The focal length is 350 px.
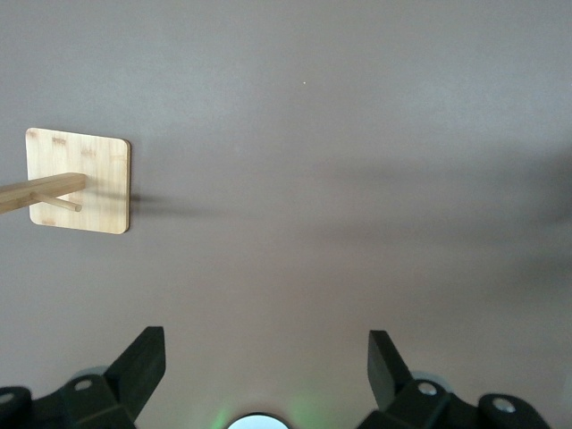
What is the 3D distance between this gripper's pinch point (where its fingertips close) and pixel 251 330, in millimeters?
513

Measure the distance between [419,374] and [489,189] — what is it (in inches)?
14.93

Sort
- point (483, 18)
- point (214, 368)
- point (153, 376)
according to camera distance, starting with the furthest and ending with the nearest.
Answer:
point (214, 368) > point (483, 18) > point (153, 376)

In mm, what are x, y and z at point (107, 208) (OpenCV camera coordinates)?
(-305, -16, 581)

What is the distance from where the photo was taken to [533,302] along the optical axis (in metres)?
0.65

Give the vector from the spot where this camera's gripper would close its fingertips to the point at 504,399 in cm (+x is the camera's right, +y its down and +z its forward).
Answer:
(7.5, -0.8, -6.1)

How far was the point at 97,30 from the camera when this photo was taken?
523mm

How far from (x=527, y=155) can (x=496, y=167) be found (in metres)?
0.06

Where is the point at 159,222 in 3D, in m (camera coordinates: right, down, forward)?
(-0.224, 0.007, 0.598)

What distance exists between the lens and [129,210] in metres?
0.59

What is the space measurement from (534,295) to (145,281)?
2.373 feet

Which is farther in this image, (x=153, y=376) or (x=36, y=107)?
(x=36, y=107)

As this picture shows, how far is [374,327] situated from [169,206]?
1.433 feet

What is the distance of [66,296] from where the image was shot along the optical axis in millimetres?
628

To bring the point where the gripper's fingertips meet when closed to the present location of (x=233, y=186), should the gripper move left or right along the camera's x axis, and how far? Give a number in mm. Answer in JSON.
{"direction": "left", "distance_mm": 83}

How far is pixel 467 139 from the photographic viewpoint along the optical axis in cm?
57.5

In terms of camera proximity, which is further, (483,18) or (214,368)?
(214,368)

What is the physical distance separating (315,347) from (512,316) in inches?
15.07

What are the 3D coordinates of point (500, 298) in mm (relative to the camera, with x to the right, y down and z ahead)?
(400, 150, 647)

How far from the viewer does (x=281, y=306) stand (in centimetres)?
64.1

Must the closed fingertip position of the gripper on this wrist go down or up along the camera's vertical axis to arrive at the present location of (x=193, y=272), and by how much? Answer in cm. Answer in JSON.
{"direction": "down", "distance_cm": 3.4}

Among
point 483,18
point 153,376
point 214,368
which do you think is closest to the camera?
point 153,376

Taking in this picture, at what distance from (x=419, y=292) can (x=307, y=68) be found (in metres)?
0.44

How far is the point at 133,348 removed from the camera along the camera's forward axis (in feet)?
0.43

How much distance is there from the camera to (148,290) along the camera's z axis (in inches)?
24.75

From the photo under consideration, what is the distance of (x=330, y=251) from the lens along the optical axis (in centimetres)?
61.7

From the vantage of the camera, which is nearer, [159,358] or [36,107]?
[159,358]
